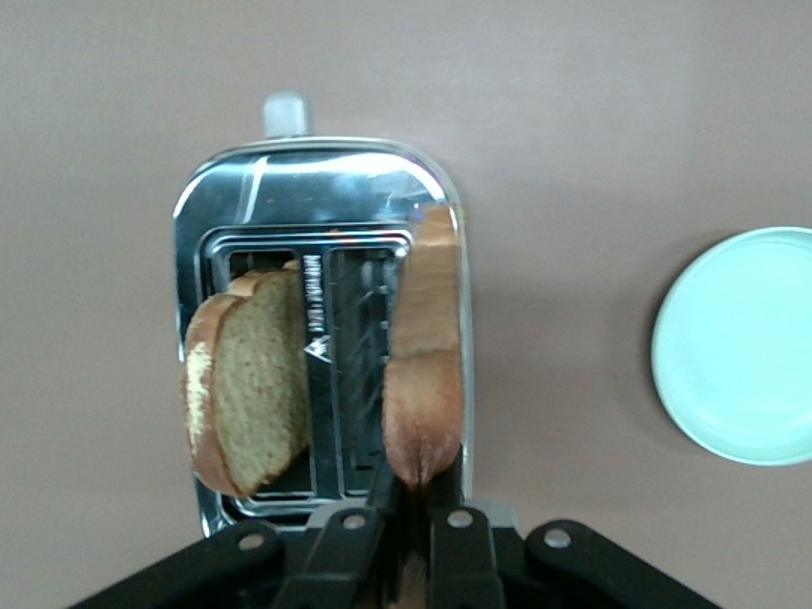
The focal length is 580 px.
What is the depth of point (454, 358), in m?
0.136
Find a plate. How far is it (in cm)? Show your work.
Position in the image: (778, 334)
Edge pixels: (777, 227), (777, 463)
Apparent span = 463 − 227 = 236 px
Physical span ≈ 19.9 cm
Depth = focal length × physical span ÷ apparent span = 580 × 19.9 ÷ 236 = 48.9 cm
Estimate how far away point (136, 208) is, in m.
0.479
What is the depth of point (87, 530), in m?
0.520
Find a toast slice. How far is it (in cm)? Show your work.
Position in the image: (244, 376)
Edge pixels: (238, 279), (251, 493)
Apparent span = √((251 − 238)² + (493 − 279)²) = 214 px
Physical span ≈ 10.7 cm
Depth = focal length × physical span ÷ apparent span = 580 × 10.7 ÷ 214 = 29.0 cm
